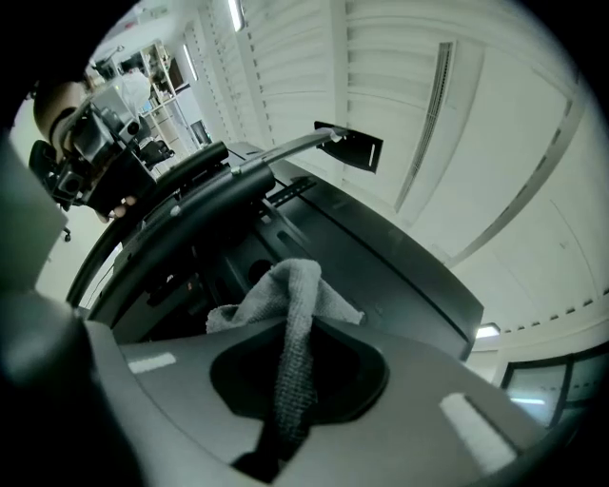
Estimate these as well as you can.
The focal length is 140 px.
Say which is more distant from the camera: pixel <391, 190> or pixel <422, 295>.
pixel <391, 190>
Estimate the distance between the camera and pixel <279, 138>.
about 2.31 meters
Next: pixel <292, 196> or pixel <424, 306>, which is closer to the camera?
pixel <424, 306>
farther from camera: pixel <206, 201> or pixel <317, 180>?
pixel <317, 180>
What is the true 3D distance from pixel <391, 190> to pixel <206, 201>?
about 1.77 meters
